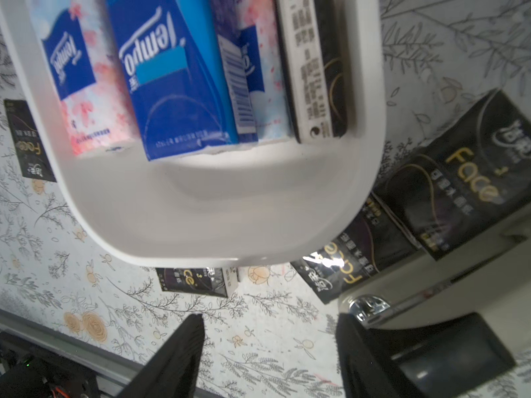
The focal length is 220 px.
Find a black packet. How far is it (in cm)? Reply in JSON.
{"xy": [491, 165], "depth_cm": 9.6}
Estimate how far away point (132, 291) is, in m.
0.23
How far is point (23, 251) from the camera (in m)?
0.27
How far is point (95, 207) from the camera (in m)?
0.13
